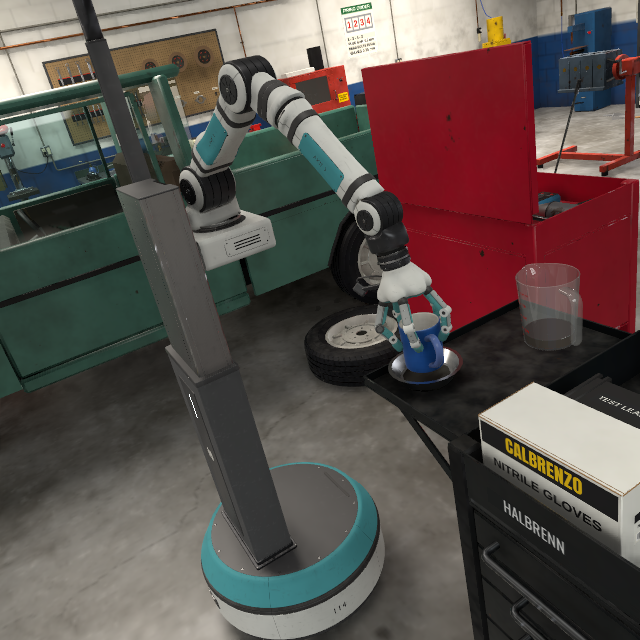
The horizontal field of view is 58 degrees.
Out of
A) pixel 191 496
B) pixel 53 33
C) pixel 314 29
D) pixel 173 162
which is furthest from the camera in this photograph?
pixel 314 29

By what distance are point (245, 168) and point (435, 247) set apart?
57.25 inches

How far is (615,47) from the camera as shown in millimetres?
8339

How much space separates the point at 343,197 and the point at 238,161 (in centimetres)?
385.7

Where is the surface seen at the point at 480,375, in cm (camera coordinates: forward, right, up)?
(112.6, 31.6, -10.9)

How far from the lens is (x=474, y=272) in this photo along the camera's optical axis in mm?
1898

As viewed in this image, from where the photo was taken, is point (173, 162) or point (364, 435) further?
point (173, 162)

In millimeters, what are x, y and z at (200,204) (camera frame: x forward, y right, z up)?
(1437, -300, 290)

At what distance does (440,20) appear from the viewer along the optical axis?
329.70 inches

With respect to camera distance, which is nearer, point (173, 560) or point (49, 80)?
point (173, 560)

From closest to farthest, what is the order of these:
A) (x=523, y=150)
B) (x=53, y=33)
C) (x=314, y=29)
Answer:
(x=523, y=150)
(x=53, y=33)
(x=314, y=29)

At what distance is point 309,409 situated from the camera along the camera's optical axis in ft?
9.555

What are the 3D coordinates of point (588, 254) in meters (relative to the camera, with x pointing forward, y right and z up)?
(1.757, 0.823, 0.201)

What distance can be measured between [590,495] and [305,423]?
216.0 centimetres

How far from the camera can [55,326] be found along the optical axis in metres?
2.828

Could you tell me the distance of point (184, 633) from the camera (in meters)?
1.876

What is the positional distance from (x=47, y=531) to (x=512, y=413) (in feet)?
7.641

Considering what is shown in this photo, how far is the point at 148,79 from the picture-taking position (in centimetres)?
281.8

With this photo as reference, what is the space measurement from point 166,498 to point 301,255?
1570mm

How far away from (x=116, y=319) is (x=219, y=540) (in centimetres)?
150.6

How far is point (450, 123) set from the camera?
1.717 metres

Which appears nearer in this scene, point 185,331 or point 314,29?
point 185,331

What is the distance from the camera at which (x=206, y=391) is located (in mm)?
1476
